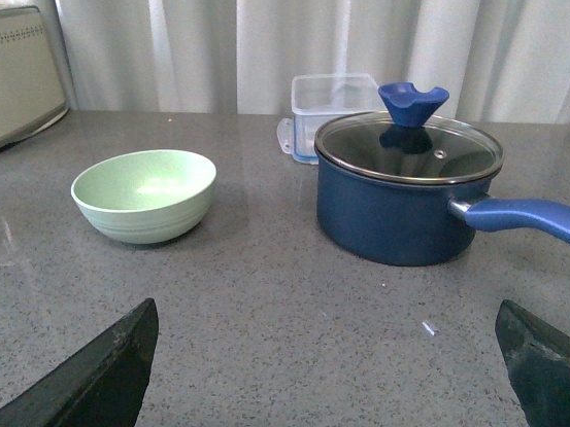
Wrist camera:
Which one is deeper in the image, the surface at (112, 387) or the surface at (75, 16)?
Answer: As for the surface at (75, 16) and the surface at (112, 387), the farther away is the surface at (75, 16).
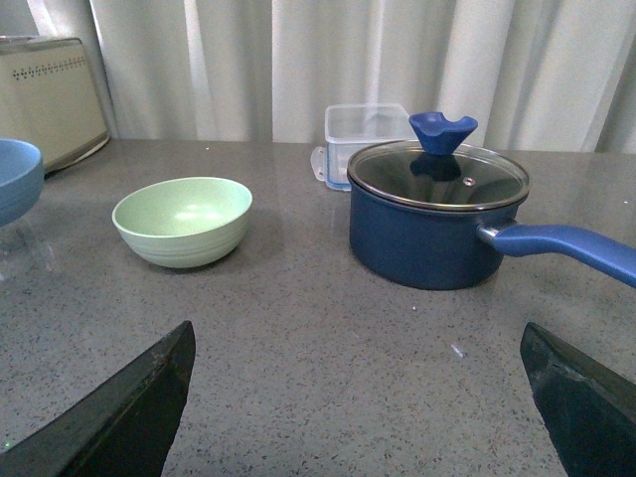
Which one is deeper in the image, the surface at (365, 257) or the surface at (271, 95)?
Answer: As for the surface at (271, 95) and the surface at (365, 257), the farther away is the surface at (271, 95).
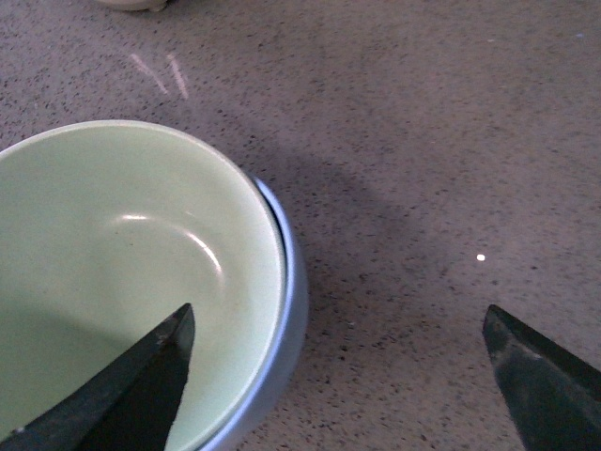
Which one is deeper in the image, the surface at (361, 15) or the surface at (314, 236)?
Answer: As for the surface at (314, 236) and the surface at (361, 15), the farther away is the surface at (361, 15).
